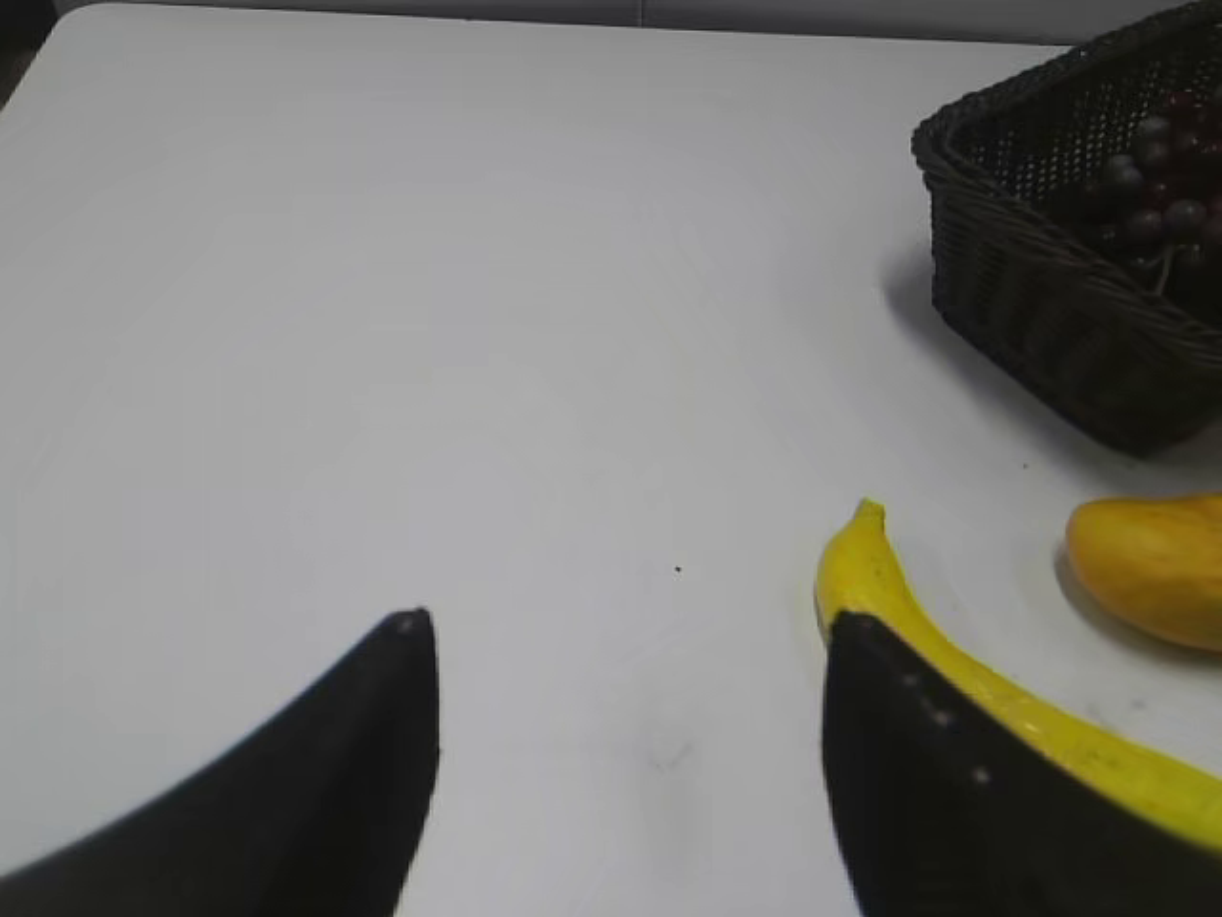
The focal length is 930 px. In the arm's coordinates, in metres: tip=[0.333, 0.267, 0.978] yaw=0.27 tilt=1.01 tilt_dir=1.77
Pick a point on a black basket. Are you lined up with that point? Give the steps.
Black basket: pixel (1041, 308)
Going straight down, the gripper lands: below the image
Offset right in the image ≈ 0.202 m
Offset up in the image ≈ 0.251 m
Image right, in the arm's axes = (cos(yaw), sin(yaw)) = (cos(0.27), sin(0.27)) = (0.964, 0.267)
Image up, in the arm's axes = (-sin(yaw), cos(yaw)) = (-0.267, 0.964)
Move = offset right × image right + offset up × image up = 0.202 × (0.964, 0.267) + 0.251 × (-0.267, 0.964) = (0.128, 0.296) m
Target = tip + move = (0.333, 0.267) + (0.128, 0.296) = (0.461, 0.563) m
Length of the move = √(0.128² + 0.296²) = 0.322 m
Lined up (within 0.02 m)? 0.322 ≥ 0.02, so no
